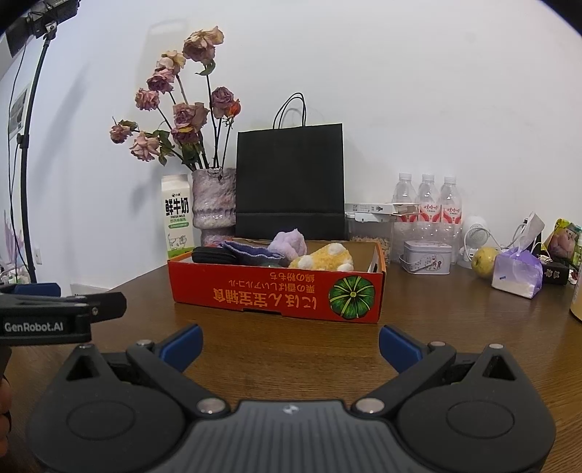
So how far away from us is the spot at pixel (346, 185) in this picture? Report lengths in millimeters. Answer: 660 millimeters, roughly.
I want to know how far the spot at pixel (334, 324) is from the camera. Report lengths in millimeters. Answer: 342 millimeters, roughly.
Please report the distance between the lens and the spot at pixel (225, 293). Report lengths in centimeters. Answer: 38.1 centimeters.
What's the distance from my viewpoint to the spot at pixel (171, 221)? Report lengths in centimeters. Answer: The depth is 60.3 centimeters.
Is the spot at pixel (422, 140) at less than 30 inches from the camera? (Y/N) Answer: Y
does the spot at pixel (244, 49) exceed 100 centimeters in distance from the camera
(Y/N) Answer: N
